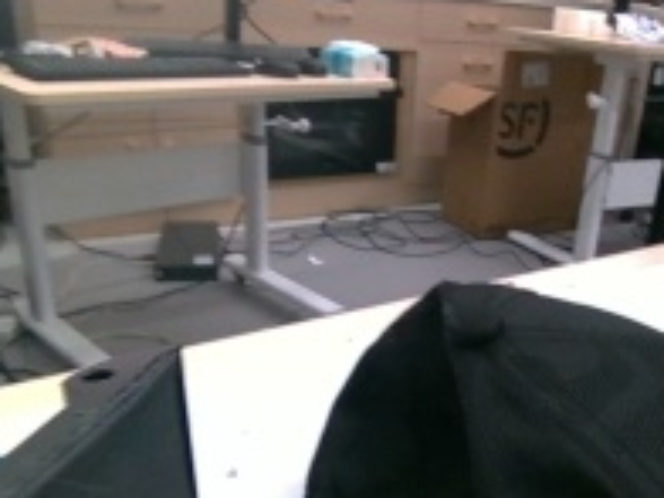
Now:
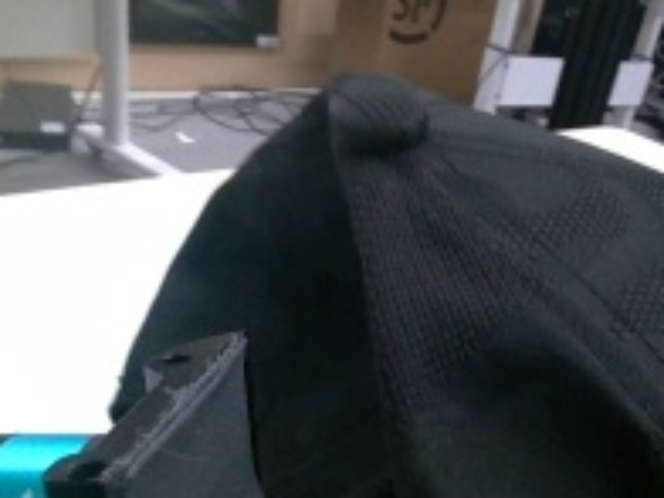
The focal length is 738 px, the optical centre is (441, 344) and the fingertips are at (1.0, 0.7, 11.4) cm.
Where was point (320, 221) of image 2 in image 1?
[439, 374]
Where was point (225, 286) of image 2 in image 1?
[373, 418]
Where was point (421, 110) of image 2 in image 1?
[498, 316]
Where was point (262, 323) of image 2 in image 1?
[400, 444]
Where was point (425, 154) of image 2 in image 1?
[502, 344]
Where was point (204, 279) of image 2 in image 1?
[358, 413]
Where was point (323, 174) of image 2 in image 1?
[440, 350]
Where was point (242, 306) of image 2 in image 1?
[386, 433]
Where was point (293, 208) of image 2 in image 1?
[420, 364]
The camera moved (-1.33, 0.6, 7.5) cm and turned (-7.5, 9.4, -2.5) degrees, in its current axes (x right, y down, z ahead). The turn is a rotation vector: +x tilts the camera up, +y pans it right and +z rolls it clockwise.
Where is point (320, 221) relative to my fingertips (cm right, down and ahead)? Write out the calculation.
Match in image 1: (439, 374)
Lens distortion: small
With the camera's turn undone = (439, 374) rotated by (7.5, -9.4, 2.5) degrees = (317, 274)
Disparity in y = 274 - 221 = 53 px
Pixels from centre = 274 - 344 = -70 px
Depth = (focal length * move down - pixels from centre * move ahead) / disparity = (738 * 0.6 - (-70) * 7.5) / 53 = (442.8 - (-525)) / 53 = 967.8 / 53 = 18.3 cm
Right of the camera = (x - centre x) * depth / focal length = (320 - 441) * 18.3 / 738 = -3.0 cm
Down from the camera = (y - centre y) * depth / focal length = (221 - 344) * 18.3 / 738 = -3.1 cm
From the fingertips = (right, down, depth) - fingertips = (-3.0, -3.1, 18.3) - (1.0, 0.7, 11.4) = (-4.0, -3.8, 6.9) cm
Between the fingers? no
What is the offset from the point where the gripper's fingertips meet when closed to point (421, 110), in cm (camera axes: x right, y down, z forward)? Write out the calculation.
Match in image 1: (498, 316)
Lens distortion: small
With the camera's turn undone = (498, 316) rotated by (7.5, -9.4, 2.5) degrees = (380, 218)
Disparity in y = 218 - 110 = 108 px
Pixels from centre = 218 - 344 = -126 px
Depth = (focal length * move down - pixels from centre * move ahead) / disparity = (738 * 0.6 - (-126) * 7.5) / 108 = (442.8 - (-945)) / 108 = 1387.8 / 108 = 12.8 cm
Right of the camera = (x - centre x) * depth / focal length = (421 - 441) * 12.8 / 738 = -0.3 cm
Down from the camera = (y - centre y) * depth / focal length = (110 - 344) * 12.8 / 738 = -4.1 cm
From the fingertips = (right, down, depth) - fingertips = (-0.3, -4.1, 12.8) - (1.0, 0.7, 11.4) = (-1.3, -4.8, 1.4) cm
Between the fingers? no
